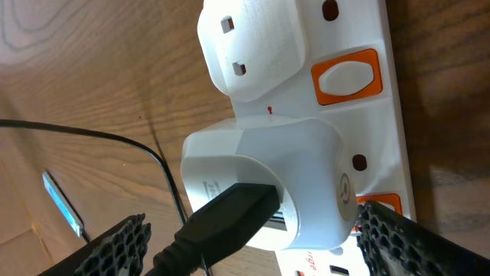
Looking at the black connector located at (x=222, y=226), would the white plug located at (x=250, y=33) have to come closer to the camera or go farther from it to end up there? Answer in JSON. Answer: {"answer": "closer"}
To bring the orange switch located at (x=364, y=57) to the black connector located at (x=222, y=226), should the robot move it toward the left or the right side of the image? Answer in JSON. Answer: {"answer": "left"}
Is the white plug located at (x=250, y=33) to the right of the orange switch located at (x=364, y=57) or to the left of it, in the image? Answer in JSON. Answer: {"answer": "left"}
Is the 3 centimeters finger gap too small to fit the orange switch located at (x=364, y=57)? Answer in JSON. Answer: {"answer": false}
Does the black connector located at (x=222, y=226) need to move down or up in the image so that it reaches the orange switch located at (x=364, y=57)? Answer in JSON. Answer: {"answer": "up"}
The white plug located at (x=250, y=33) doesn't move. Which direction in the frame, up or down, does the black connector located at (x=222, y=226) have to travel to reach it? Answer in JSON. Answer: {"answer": "up"}
